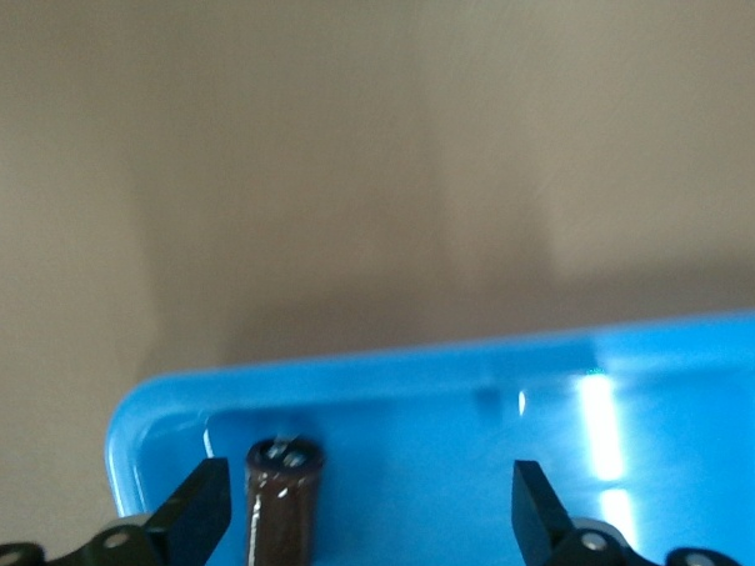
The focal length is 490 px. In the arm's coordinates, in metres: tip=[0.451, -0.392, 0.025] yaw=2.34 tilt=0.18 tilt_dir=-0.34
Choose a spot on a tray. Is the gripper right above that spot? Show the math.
Tray: at (436, 412)
Where the gripper would land: (387, 449)
Offset right in the image: about 0.020 m
Offset up in the image: about 0.017 m
Image right, in the arm's axes = (cos(yaw), sin(yaw)) = (cos(2.34), sin(2.34)) = (-0.696, 0.718)
Image up, in the arm's axes = (-sin(yaw), cos(yaw)) = (-0.718, -0.696)
Move = offset right * image right + offset up * image up = 0.020 * (-0.696, 0.718) + 0.017 * (-0.718, -0.696) = (-0.026, 0.003) m
Target = tip + move = (0.451, -0.392) + (-0.026, 0.003) = (0.425, -0.389) m
Distance to move = sqrt((-0.026)^2 + 0.003^2) = 0.026 m
Lined up (within 0.02 m)? 0.026 >= 0.02, so no
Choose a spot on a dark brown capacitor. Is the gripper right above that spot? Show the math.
Dark brown capacitor: at (283, 512)
Where the gripper would land: (387, 449)
Offset right in the image: about -0.036 m
Offset up in the image: about -0.018 m
Image right, in the arm's axes = (cos(yaw), sin(yaw)) = (cos(2.34), sin(2.34)) = (-0.696, 0.718)
Image up, in the arm's axes = (-sin(yaw), cos(yaw)) = (-0.718, -0.696)
Move = offset right * image right + offset up * image up = -0.036 * (-0.696, 0.718) + (-0.018) * (-0.718, -0.696) = (0.038, -0.013) m
Target = tip + move = (0.451, -0.392) + (0.038, -0.013) = (0.489, -0.405) m
Distance to move = sqrt(0.038^2 + (-0.013)^2) = 0.040 m
Lined up (within 0.02 m)? 0.040 >= 0.02, so no
